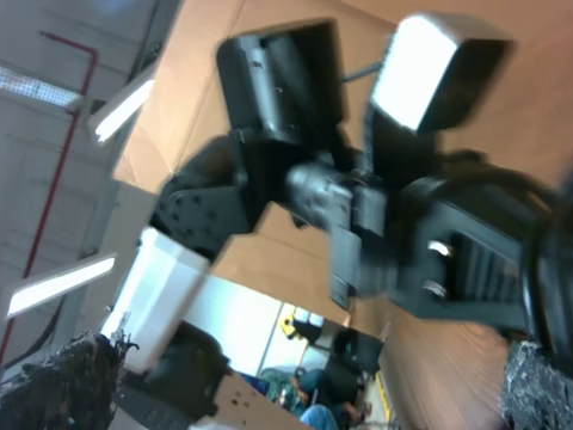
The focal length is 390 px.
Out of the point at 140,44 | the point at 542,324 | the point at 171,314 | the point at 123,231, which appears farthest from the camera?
the point at 123,231

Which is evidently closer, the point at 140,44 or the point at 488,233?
the point at 488,233

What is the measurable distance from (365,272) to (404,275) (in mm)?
19

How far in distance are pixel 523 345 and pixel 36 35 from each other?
13.552 feet

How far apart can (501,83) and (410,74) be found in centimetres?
84.8

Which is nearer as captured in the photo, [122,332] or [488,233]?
[488,233]

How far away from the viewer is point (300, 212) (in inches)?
9.81

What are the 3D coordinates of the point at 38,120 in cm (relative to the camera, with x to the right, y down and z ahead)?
(-214.0, -82.5, 353.8)

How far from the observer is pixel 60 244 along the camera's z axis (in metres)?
3.978

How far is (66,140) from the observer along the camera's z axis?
3.758 metres

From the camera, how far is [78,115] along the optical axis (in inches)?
147.46

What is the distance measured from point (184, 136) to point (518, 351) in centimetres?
113.1

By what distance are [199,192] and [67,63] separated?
13.094ft

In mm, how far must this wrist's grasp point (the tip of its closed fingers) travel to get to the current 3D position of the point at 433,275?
97

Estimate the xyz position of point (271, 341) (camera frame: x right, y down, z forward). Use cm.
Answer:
(-13.8, 125.3, 389.3)

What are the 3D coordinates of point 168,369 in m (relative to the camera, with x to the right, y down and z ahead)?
(-0.116, 0.154, 0.398)

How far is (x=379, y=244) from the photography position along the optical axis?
0.174m

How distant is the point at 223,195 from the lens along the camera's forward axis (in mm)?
253

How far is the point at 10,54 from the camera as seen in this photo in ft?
10.631

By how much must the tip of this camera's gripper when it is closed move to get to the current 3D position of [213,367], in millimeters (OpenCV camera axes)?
(-86, 131, 334)

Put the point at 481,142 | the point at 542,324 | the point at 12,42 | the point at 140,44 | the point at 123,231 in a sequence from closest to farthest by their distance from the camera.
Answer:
the point at 542,324 < the point at 481,142 < the point at 12,42 < the point at 140,44 < the point at 123,231

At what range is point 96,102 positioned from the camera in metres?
3.852

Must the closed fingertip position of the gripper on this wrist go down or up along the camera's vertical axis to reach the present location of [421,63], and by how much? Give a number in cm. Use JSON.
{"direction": "up", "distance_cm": 9.4}

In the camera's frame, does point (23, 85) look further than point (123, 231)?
No

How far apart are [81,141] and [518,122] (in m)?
3.947

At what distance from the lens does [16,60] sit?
328.1 cm

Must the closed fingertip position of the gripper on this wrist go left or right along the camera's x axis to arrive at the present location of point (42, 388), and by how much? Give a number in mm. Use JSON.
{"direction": "left", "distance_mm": 50}
